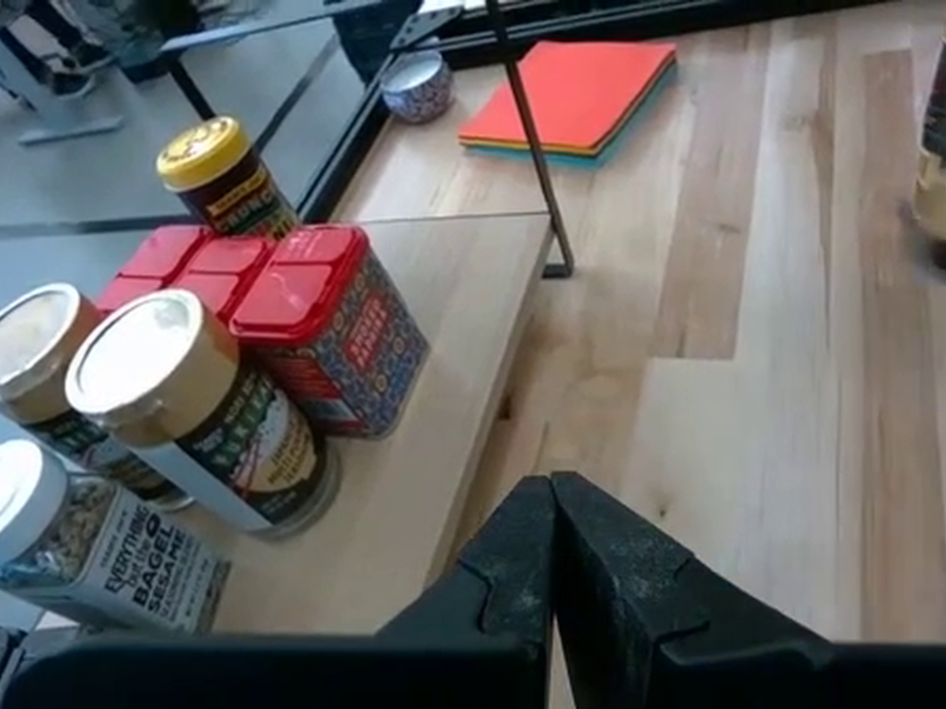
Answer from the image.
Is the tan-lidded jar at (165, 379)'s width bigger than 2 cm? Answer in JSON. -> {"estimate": true}
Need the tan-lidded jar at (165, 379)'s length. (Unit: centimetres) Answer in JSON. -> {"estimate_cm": 11.6}
